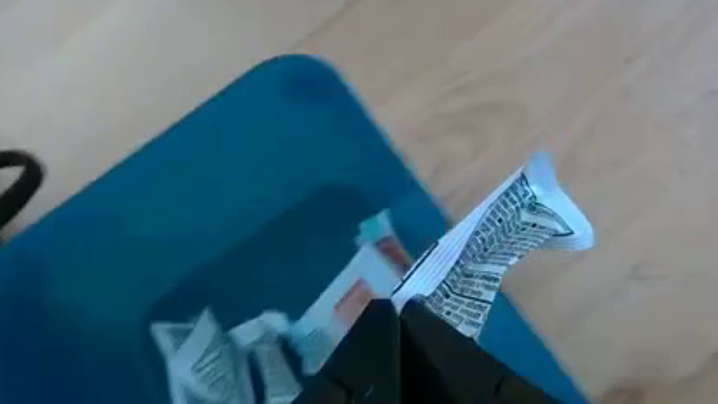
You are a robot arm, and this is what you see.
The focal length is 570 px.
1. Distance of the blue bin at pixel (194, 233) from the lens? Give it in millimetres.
202 mm
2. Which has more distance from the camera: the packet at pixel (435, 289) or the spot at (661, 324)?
The spot at (661, 324)
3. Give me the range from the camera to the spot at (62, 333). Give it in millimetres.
189 mm
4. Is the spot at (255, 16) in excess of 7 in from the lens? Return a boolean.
True
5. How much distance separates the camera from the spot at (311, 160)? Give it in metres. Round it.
0.21 m
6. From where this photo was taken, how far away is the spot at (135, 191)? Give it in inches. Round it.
7 in
